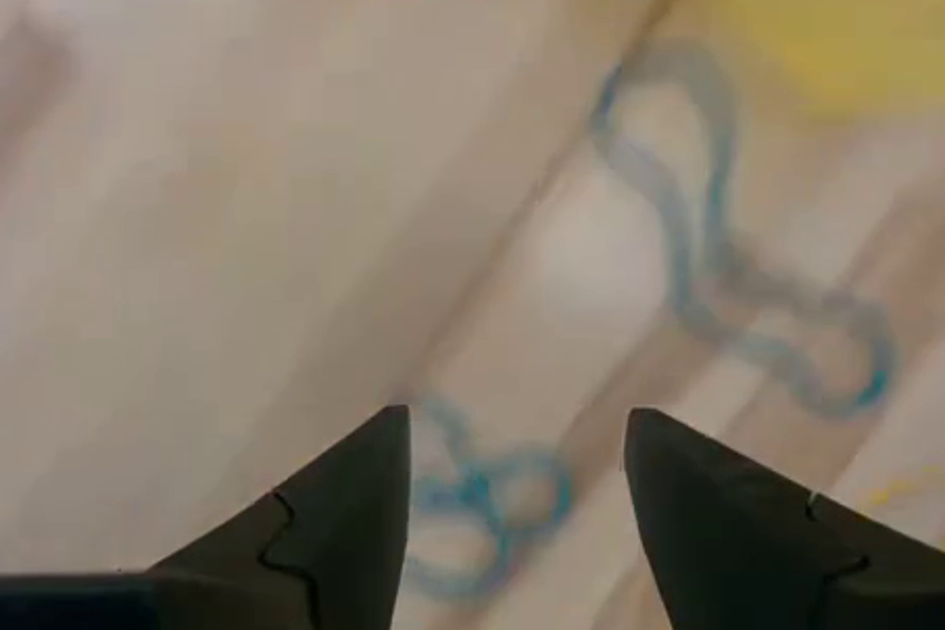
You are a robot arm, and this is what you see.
Input: How far is the fingertip position from the yellow bin @ 906,21, in cm? Tell me briefly.
Output: The yellow bin @ 906,21 is 20.9 cm away.
